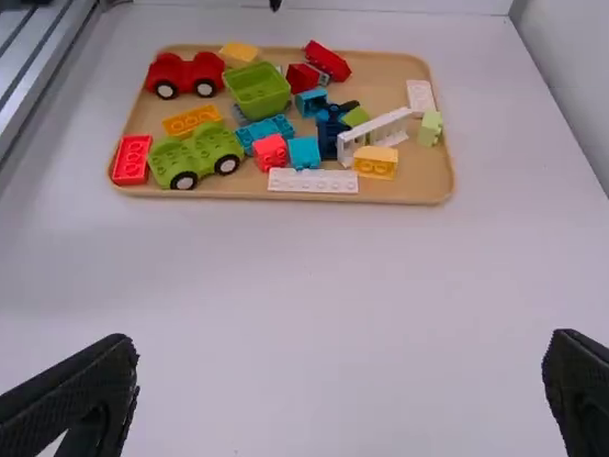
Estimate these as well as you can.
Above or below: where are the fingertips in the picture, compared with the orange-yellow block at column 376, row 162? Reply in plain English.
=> The fingertips appear below the orange-yellow block at column 376, row 162 in the picture.
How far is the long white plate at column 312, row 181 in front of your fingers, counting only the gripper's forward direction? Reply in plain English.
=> The gripper's remaining advance to be level with the long white plate at column 312, row 181 is 35.4 cm.
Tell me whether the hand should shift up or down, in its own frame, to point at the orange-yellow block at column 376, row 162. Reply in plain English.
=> For pointing at the orange-yellow block at column 376, row 162, the required vertical shift in the gripper's frame is down.
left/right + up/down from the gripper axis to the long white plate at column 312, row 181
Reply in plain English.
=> In the tool frame, pointing the fingers straight at the long white plate at column 312, row 181 calls for a shift of 3.3 cm to the left and 11.3 cm down.
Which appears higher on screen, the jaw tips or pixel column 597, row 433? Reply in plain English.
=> In the picture, the jaw tips appear higher than pixel column 597, row 433.
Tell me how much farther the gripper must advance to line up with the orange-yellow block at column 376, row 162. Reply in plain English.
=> Along where the gripper points, the separation between its tips and the orange-yellow block at column 376, row 162 is 37.1 cm.
